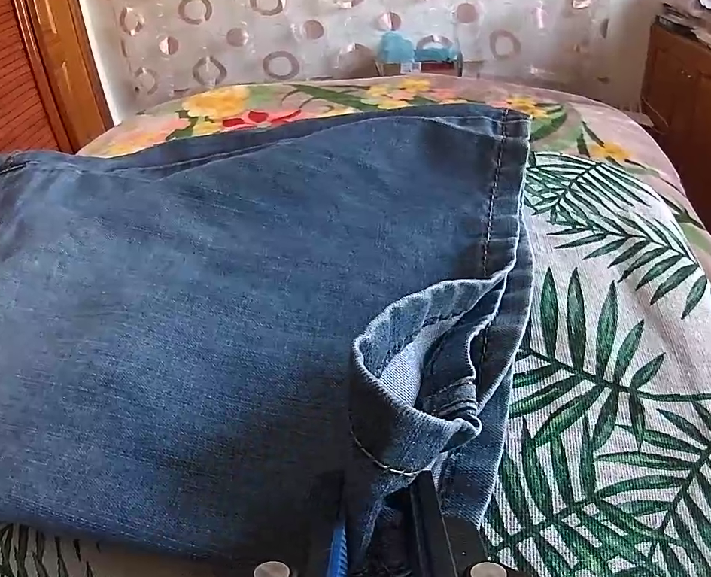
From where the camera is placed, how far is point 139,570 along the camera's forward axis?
0.125 meters

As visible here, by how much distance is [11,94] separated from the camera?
960 millimetres

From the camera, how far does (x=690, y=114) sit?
1.332 meters

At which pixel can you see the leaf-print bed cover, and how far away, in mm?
(645, 457), 136 mm

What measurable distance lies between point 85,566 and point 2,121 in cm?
129.2

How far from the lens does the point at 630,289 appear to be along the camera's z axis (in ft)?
0.653

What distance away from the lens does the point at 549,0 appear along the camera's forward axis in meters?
1.545

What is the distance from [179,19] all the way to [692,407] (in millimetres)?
2297

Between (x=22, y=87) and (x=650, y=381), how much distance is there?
1462mm

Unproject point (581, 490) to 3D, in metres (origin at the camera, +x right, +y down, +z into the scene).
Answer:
(0.073, 0.063, 0.132)

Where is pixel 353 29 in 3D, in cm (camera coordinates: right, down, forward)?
(-1.9, -110.9, 182.3)

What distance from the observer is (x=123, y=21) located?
71.03 inches

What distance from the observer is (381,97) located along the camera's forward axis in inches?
47.21

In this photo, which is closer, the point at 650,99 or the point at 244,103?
the point at 244,103

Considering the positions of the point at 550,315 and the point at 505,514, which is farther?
the point at 550,315

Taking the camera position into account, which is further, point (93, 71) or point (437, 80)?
point (93, 71)

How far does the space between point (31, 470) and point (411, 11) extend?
205.2cm

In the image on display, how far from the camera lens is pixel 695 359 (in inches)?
6.30
